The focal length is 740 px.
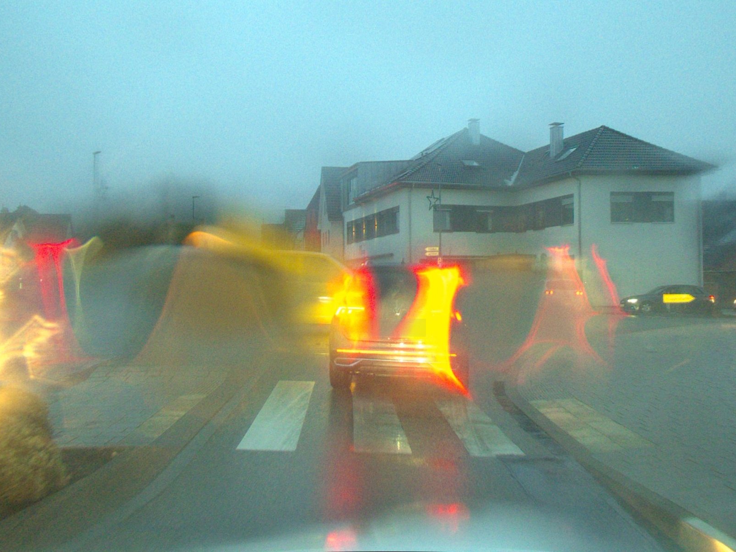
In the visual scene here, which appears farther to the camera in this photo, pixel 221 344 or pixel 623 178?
pixel 623 178

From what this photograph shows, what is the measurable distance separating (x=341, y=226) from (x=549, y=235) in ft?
81.7

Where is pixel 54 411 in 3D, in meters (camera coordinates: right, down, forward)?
(-2.32, 0.96, 5.54)

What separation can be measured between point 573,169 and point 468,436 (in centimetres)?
3758

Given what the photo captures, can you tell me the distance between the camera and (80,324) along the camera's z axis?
21.6 meters

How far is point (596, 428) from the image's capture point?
737cm

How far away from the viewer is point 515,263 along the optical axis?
4988 cm

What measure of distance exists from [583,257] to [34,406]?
39552 millimetres

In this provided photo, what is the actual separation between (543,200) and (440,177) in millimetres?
6798

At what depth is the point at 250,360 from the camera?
458 inches

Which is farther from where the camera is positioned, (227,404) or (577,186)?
(577,186)

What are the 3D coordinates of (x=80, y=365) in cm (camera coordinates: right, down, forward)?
(-468, 139, 1219)

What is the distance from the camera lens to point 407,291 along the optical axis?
8.93 meters

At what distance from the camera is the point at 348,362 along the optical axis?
8.98 m

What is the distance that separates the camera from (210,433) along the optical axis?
702cm

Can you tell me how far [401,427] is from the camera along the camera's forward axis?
806 centimetres

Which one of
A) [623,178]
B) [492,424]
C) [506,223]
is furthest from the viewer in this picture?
[506,223]

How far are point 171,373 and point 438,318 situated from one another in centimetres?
408

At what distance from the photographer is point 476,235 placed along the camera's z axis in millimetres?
49137

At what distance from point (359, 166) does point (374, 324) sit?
161 feet

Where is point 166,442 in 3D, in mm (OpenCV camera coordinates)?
(-1791, 1417, 6657)

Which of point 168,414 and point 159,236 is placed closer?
point 168,414

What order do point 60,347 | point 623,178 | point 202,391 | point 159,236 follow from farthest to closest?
point 623,178 > point 60,347 > point 159,236 > point 202,391
